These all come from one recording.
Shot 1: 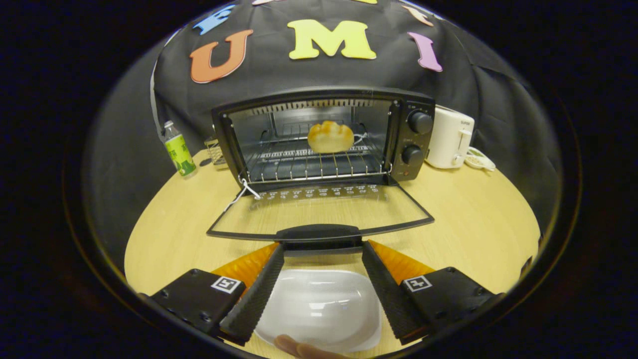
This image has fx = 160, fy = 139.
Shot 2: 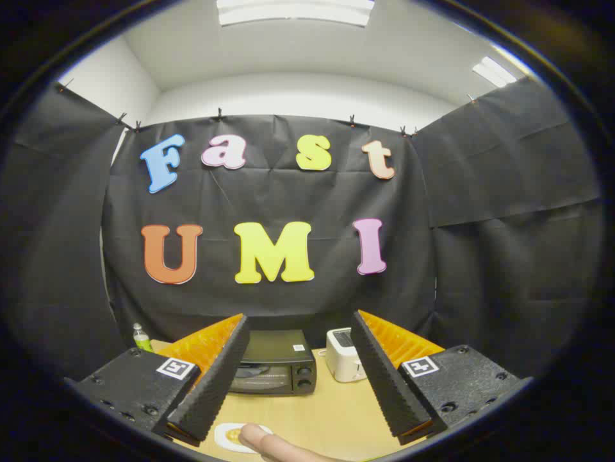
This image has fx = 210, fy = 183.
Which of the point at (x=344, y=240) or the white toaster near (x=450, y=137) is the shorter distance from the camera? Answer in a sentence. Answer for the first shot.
The point at (x=344, y=240) is nearer the lens.
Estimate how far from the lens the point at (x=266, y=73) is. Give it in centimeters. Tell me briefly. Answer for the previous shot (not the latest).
Roughly 43.3 centimetres.
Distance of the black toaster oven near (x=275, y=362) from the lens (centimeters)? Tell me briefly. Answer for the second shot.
Around 41.9 centimetres.
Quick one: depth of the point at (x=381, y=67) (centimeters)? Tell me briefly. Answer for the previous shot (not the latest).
44.6 centimetres or so.
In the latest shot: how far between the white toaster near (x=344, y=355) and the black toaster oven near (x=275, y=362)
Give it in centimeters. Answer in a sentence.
It's about 20.2 centimetres.
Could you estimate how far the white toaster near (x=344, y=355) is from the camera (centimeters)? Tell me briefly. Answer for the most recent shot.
48.4 centimetres or so.
